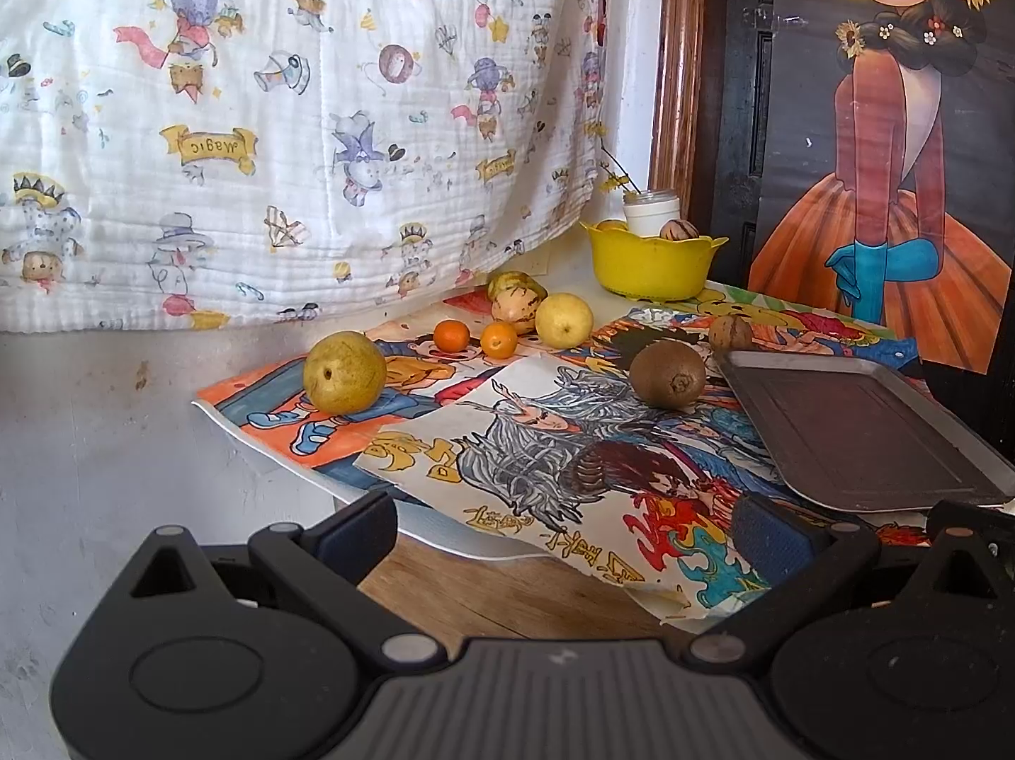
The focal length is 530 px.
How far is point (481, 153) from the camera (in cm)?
48.1
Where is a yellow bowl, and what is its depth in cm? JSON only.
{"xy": [639, 268], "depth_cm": 70.6}
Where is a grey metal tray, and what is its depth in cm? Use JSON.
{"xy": [852, 438], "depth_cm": 35.6}
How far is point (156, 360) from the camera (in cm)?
27.7
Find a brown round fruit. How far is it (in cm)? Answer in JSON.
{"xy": [667, 371], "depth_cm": 37.0}
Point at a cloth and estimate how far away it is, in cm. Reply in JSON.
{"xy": [270, 99], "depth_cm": 28.0}
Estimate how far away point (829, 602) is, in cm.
7.0
